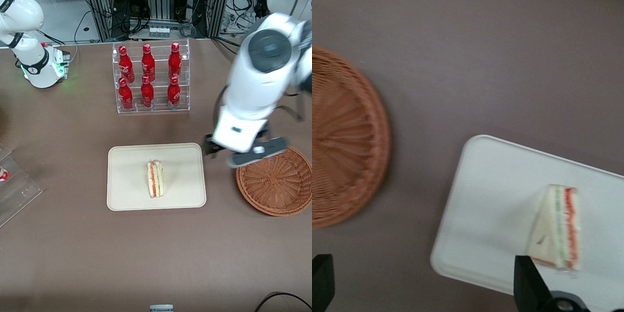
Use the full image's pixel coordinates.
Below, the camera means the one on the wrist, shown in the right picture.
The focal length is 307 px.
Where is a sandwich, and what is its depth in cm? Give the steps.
Pixel: (559, 227)
Endpoints: (552, 267), (554, 185)
Size in pixels = √((554 - 552)² + (267 - 185)²) = 82 px
Physical size ≈ 15.2 cm
Distance from the camera = focal length × physical size / size in pixels = 307 × 15.2 / 82 = 56.9 cm
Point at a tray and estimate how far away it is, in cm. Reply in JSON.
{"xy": [494, 204], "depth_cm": 54.1}
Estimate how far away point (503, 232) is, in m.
0.547
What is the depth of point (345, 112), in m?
0.515
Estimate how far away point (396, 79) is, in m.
0.520
